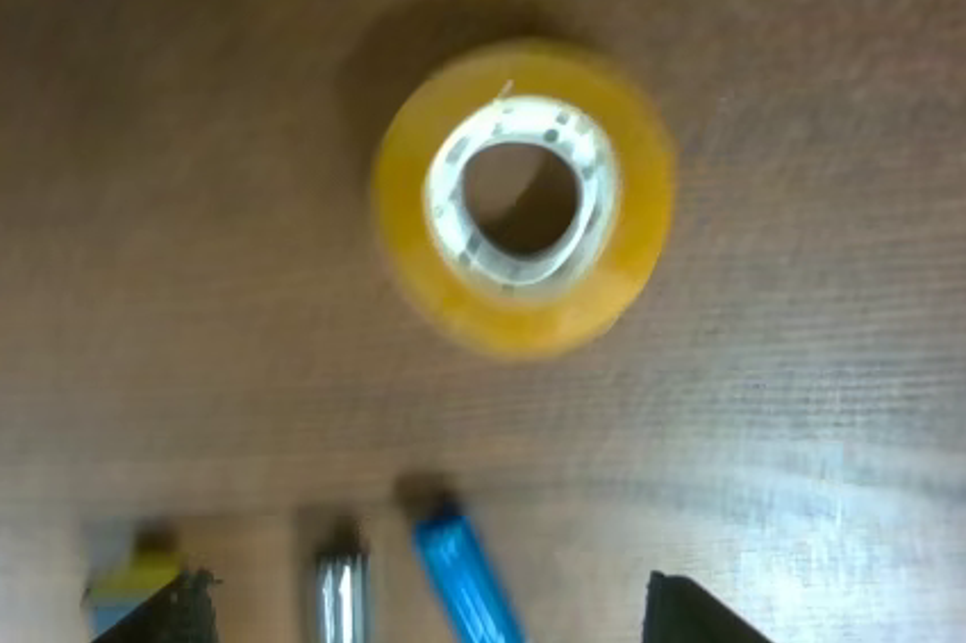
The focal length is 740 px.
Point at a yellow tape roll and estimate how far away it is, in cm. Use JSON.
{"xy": [530, 92], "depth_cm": 13.2}
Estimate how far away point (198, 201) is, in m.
0.160
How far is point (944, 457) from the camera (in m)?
0.168
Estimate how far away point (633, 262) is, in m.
0.140
